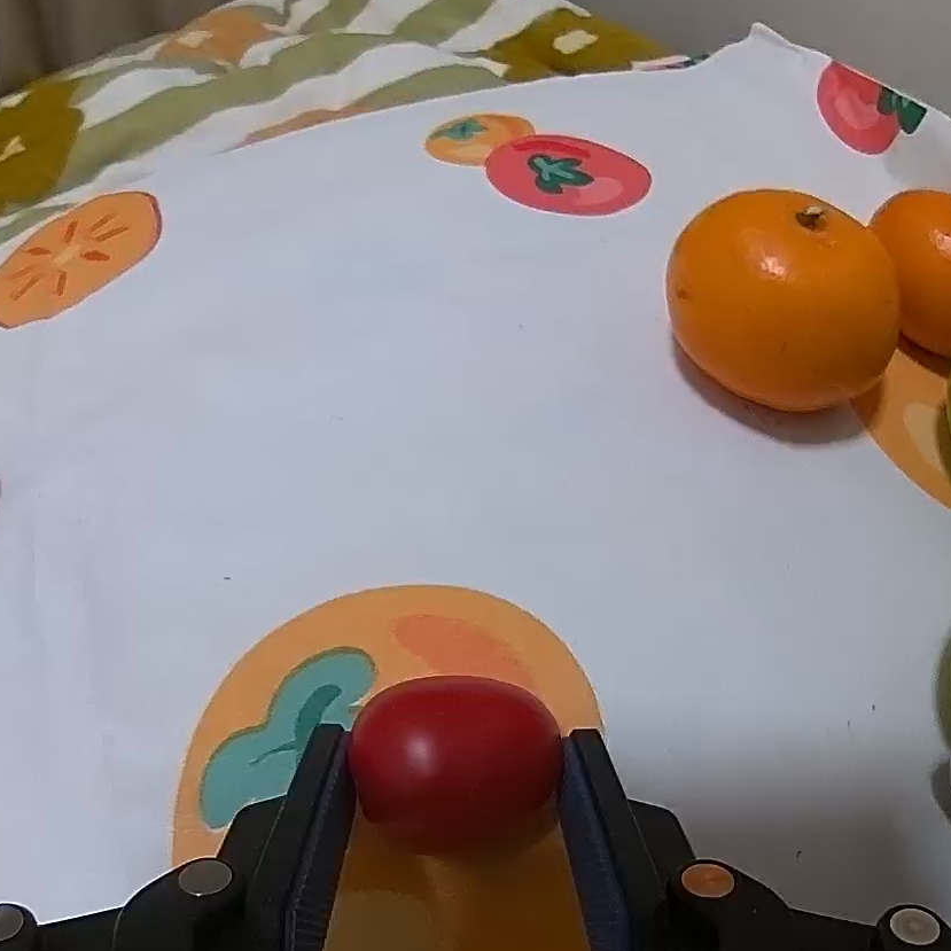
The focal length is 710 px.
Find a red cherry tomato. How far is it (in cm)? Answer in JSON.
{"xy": [454, 763], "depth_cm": 10.4}
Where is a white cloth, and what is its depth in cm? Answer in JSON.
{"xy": [349, 416], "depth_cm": 17.7}
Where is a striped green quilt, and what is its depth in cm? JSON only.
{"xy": [291, 26], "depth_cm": 80.2}
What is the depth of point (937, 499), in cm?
15.5
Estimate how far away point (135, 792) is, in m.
0.133
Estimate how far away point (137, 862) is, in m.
0.125
